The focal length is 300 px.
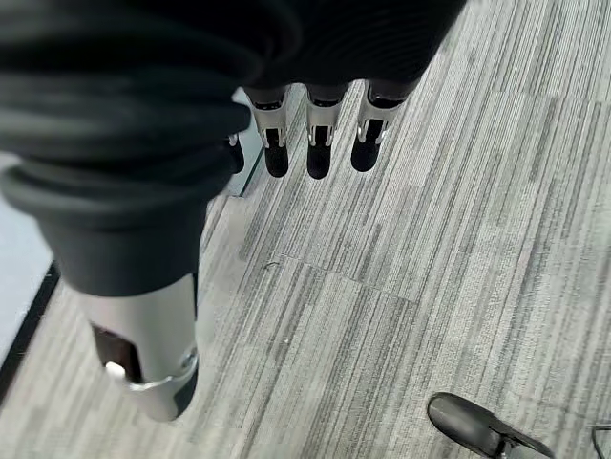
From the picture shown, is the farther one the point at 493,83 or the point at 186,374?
the point at 493,83

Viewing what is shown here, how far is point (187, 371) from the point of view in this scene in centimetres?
9.0

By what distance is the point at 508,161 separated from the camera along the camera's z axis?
0.591m

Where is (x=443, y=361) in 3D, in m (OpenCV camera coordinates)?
(0.278, 0.218, 0.552)

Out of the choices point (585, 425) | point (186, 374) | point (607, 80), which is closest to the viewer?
point (186, 374)

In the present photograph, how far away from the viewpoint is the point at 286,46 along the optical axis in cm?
6.7

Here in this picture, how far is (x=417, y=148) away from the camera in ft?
2.174

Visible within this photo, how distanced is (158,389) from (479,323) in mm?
604

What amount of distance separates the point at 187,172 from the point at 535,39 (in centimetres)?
87.4

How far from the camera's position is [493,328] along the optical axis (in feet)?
1.758

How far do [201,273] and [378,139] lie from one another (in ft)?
2.317

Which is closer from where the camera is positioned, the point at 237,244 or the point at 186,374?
the point at 186,374

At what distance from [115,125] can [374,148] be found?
0.142 metres

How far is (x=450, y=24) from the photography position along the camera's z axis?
0.243 feet

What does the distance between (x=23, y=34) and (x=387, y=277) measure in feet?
2.080

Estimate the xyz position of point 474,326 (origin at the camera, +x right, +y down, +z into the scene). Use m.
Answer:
(0.330, 0.152, 0.547)

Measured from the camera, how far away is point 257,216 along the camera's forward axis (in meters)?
0.771

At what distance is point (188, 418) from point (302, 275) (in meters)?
0.432

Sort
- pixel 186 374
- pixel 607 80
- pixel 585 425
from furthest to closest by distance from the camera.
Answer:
1. pixel 607 80
2. pixel 585 425
3. pixel 186 374

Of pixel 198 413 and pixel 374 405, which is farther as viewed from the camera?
pixel 198 413

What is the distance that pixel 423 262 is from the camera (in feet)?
1.978

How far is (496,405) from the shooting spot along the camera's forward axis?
19.99 inches

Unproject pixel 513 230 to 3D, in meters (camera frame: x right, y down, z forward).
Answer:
(0.409, -0.020, 0.560)
